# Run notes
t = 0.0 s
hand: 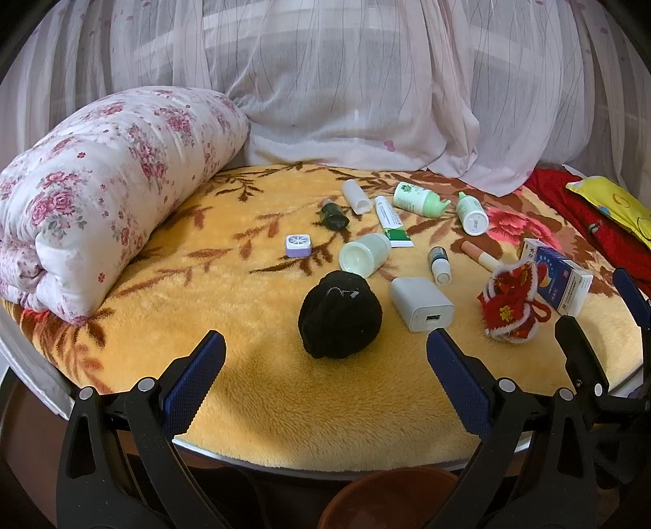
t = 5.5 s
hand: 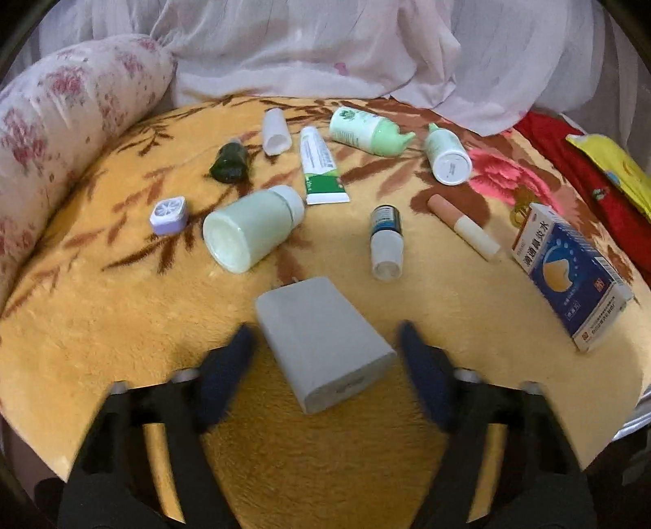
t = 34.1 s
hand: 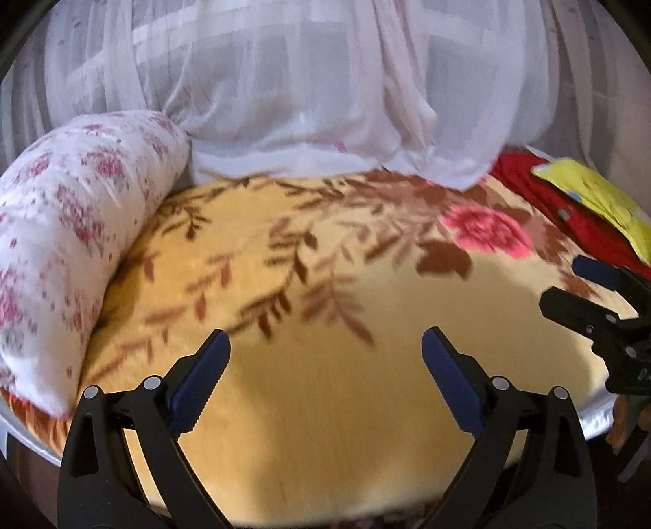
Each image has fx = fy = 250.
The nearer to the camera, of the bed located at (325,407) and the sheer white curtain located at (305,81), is the bed.
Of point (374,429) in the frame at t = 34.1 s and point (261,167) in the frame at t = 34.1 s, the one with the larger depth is point (261,167) in the frame at t = 34.1 s.
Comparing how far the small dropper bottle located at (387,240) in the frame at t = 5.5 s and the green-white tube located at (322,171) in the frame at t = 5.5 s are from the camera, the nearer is the small dropper bottle.
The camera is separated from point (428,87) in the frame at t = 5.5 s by 38.7 cm.
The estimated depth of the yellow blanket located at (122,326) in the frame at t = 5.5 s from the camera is 10.5 cm.
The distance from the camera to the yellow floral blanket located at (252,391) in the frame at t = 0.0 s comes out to 14.7 cm.
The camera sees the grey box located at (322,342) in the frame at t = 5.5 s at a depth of 8.8 cm.
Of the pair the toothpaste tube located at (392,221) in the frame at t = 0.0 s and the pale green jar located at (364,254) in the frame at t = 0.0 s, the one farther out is the toothpaste tube.
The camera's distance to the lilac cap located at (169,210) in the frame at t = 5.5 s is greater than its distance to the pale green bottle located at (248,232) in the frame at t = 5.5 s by 3.8 cm.
